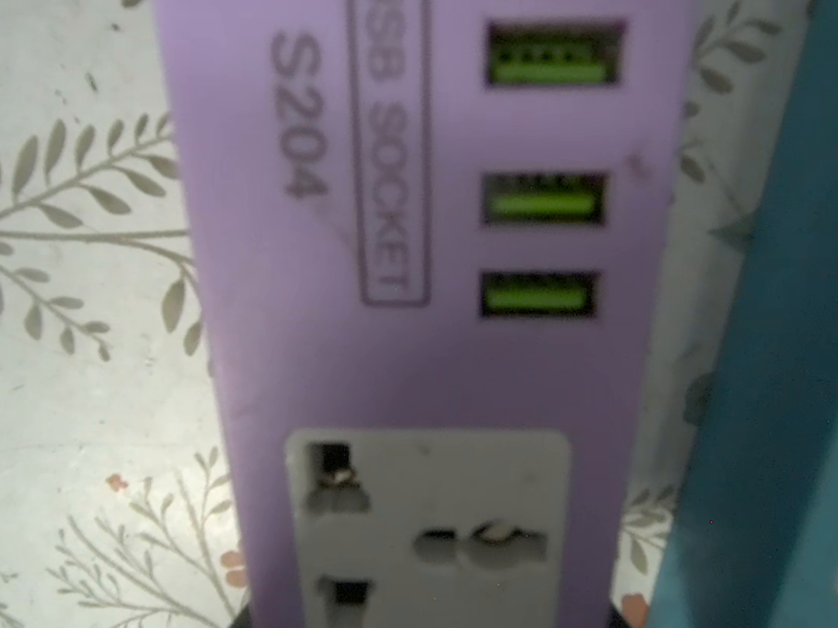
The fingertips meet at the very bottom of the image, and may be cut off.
**What planar move lines the claw up with the close power strip at [432, 273], no forward motion? Use inches.**
Move 0.0 inches to the left and 2.7 inches up.

